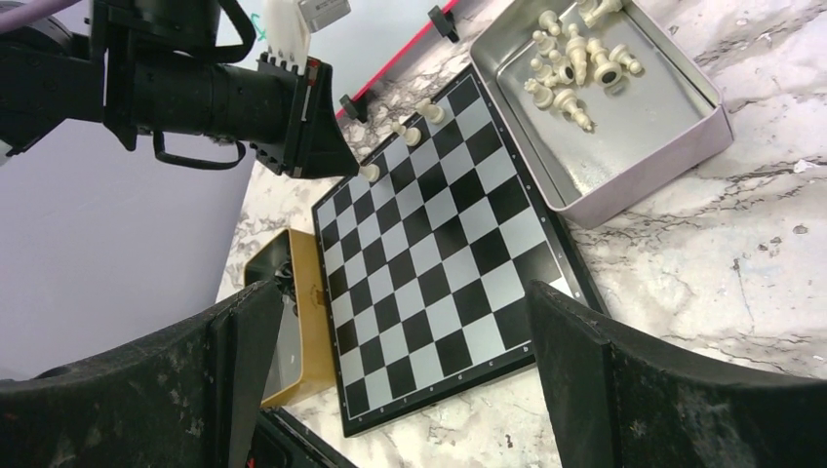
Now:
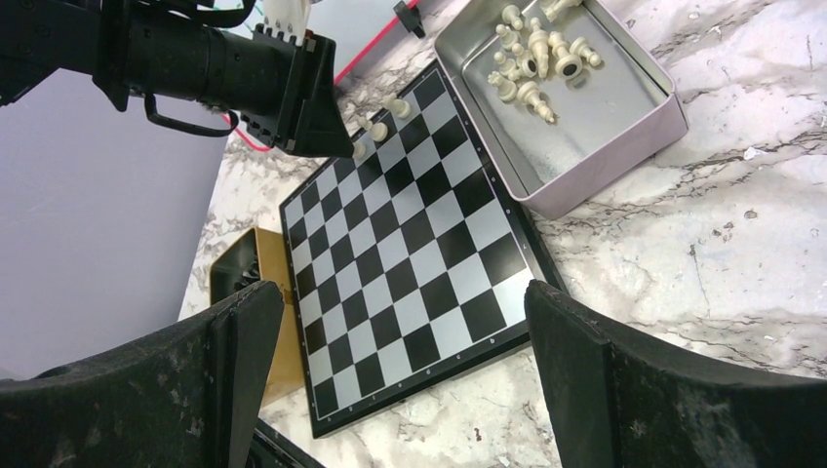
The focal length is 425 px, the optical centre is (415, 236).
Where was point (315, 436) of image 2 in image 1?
[346, 435]
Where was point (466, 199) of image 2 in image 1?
[500, 206]
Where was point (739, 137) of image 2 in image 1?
[789, 149]
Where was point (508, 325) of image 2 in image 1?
hidden
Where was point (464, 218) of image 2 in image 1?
[498, 226]
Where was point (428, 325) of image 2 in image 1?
[460, 330]
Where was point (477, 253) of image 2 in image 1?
[511, 260]
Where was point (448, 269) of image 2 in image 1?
[481, 276]
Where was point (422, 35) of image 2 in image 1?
[456, 40]
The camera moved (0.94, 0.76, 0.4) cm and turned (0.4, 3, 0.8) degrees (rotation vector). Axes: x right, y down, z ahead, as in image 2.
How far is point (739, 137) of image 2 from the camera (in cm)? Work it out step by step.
Match in image 1: (789, 149)
Lens distortion: small
With the camera's turn undone = (789, 149) rotated by (-0.4, -3, -0.8) degrees = (750, 151)
Parallax in y = 151 − 137 = 14 px
Pixels from centre = 151 − 236 = -85 px
Depth = (focal length × move down − pixels from centre × move ahead) / parallax = (425 × 0.76 − (-85) × 0.4) / 14 = (323 − (-34)) / 14 = 357 / 14 = 25.5 cm
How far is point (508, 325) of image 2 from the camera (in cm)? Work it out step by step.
Match in image 1: hidden, so can't triangulate
Depth ≈ 30.4 cm
